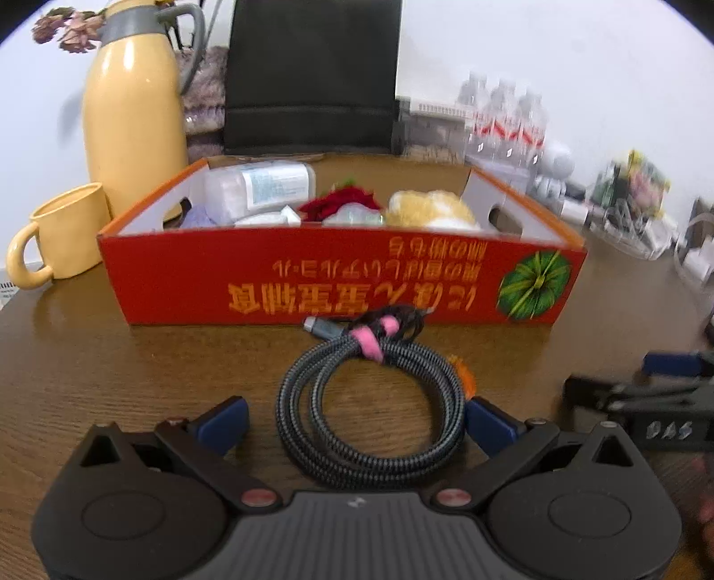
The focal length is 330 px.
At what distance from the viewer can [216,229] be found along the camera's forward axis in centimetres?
16.0

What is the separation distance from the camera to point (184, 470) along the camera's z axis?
0.072 meters

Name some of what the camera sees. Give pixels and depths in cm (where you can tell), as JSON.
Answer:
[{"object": "orange dried pod", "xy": [464, 374]}, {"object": "clear plastic case", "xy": [259, 188]}, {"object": "plush toy", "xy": [428, 209], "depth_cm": 24.9}, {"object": "red flower", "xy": [341, 200]}, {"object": "yellow thermos", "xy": [133, 120], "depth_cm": 25.4}, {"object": "coiled grey braided cable", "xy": [370, 401]}]

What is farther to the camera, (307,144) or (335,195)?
(307,144)

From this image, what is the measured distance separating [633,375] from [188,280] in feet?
1.067

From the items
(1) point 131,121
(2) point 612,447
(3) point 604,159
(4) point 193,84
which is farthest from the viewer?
(3) point 604,159

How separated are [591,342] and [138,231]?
35.8 cm

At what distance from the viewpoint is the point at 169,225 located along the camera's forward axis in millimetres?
247

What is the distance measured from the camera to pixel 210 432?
0.104 meters

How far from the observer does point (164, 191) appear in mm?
236

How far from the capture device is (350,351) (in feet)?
0.585

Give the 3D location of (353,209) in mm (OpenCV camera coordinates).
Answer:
(-3, -69, 195)

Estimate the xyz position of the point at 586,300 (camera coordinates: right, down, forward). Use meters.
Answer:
(0.227, -0.022, 0.274)

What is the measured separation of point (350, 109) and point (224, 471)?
490 mm

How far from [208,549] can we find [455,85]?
0.680 meters

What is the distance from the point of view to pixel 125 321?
0.665 ft

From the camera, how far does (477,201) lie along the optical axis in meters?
0.351
